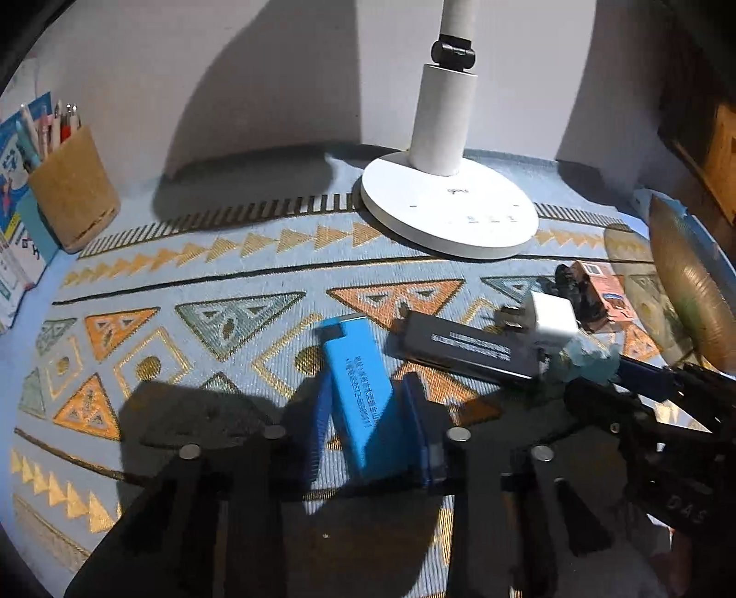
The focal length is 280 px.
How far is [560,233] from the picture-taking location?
0.219 metres

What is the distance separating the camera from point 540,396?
0.413ft

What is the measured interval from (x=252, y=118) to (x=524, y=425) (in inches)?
13.41

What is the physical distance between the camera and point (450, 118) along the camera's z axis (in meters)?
0.184

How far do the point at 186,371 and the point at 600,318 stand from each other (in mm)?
255

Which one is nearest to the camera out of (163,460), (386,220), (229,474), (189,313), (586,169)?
(229,474)

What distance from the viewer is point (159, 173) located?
0.244 meters

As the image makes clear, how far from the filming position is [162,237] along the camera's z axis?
193 mm

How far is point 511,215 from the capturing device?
0.647 ft

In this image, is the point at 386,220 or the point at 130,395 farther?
the point at 386,220

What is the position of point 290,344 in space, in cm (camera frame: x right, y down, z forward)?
(-3.8, 1.9, 14.1)

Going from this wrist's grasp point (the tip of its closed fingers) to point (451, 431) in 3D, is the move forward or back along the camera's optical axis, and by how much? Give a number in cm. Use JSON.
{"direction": "back", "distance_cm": 5.1}

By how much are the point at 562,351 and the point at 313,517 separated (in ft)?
0.536

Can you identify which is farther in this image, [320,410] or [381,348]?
[381,348]

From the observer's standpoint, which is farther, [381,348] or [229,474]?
[381,348]

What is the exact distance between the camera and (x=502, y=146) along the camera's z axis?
27.7 centimetres

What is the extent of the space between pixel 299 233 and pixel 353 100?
0.165 meters

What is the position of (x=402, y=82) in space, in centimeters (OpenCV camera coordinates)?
(3.8, -22.7, 21.7)

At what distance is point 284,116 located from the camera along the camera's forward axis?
9.21 inches

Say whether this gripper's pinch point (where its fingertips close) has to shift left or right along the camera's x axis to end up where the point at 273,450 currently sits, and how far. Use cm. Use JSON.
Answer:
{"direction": "left", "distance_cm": 2.6}

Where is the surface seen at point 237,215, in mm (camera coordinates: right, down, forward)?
(-105, -76, 208)

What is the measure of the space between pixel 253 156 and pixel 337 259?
7.40 inches

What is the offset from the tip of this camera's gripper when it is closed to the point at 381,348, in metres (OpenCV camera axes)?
(0.009, -0.014, 0.012)

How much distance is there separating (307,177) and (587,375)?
278mm

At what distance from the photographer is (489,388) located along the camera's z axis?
0.425 ft

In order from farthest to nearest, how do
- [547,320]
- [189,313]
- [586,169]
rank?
[586,169], [189,313], [547,320]

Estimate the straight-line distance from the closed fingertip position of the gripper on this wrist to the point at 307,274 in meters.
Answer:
0.076
